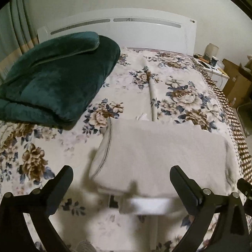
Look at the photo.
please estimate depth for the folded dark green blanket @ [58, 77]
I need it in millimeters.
433 millimeters
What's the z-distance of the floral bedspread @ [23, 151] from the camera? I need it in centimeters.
39.1 centimeters
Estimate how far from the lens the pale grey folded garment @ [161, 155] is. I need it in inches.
8.0 inches
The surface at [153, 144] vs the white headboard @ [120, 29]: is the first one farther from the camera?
Nope
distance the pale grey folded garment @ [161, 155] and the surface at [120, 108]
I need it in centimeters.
37.0 centimeters
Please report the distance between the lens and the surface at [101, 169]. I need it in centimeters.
18.6 centimeters
